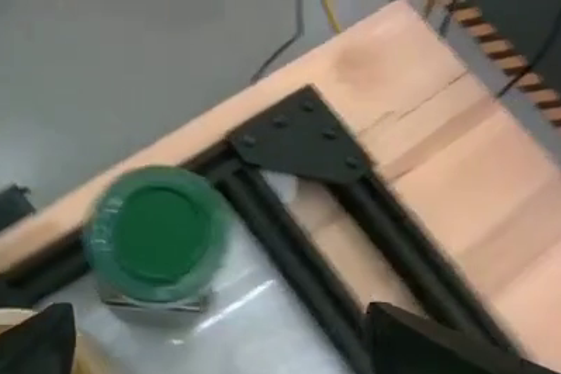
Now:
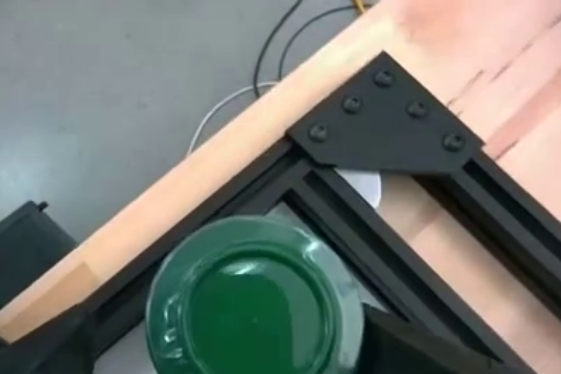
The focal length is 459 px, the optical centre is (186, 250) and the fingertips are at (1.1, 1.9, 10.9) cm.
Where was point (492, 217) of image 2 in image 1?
[374, 220]
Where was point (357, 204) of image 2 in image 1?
[271, 197]
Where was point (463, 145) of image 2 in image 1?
[359, 164]
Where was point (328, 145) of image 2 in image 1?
[256, 149]
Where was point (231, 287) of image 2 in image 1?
[143, 213]
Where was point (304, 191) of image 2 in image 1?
[234, 183]
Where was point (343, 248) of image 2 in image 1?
[260, 232]
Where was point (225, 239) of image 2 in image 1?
[143, 181]
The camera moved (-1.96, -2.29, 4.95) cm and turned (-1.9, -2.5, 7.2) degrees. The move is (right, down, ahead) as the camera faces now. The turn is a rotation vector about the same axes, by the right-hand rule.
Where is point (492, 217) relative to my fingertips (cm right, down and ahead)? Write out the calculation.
Match in image 1: (374, 220)
Lens distortion: small
Without the rotation = (374, 220) rotated by (1.9, 2.5, -7.2) degrees = (392, 179)
Shift in x = 392 - 492 = -100 px
Pixels from centre = 392 - 186 = 206 px
Depth = (focal length * move right - pixels from centre * move ahead) / shift = (459 * (-1.96) - 206 * 4.95) / (-100) = (-899.64 - 1019.7) / (-100) = -1919.34 / (-100) = 19.2 cm
Right of the camera ~ 13.0 cm
Down from the camera ~ -1.4 cm
From the fingertips = (right, down, depth) - fingertips = (13.0, -1.4, 19.2) - (1.1, 1.9, 10.9) = (11.9, -3.3, 8.3) cm
Would the fingertips close on that exact spot? no
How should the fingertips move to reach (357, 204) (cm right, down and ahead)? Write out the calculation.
Match in image 1: (271, 197)
Lens distortion: small
Without the rotation = (271, 197) rotated by (1.9, 2.5, -7.2) degrees = (284, 169)
Shift in x = 284 - 357 = -73 px
Pixels from centre = 284 - 186 = 98 px
Depth = (focal length * move right - pixels from centre * move ahead) / shift = (459 * (-1.96) - 98 * 4.95) / (-73) = (-899.64 - 485.1) / (-73) = -1384.74 / (-73) = 19.0 cm
Right of the camera = (x - centre x) * depth / focal length = (357 - 186) * 19.0 / 459 = 7.1 cm
Down from the camera = (y - centre y) * depth / focal length = (204 - 250) * 19.0 / 459 = -1.9 cm
From the fingertips = (right, down, depth) - fingertips = (7.1, -1.9, 19.0) - (1.1, 1.9, 10.9) = (6.0, -3.8, 8.1) cm
Would the fingertips close on that exact spot? no
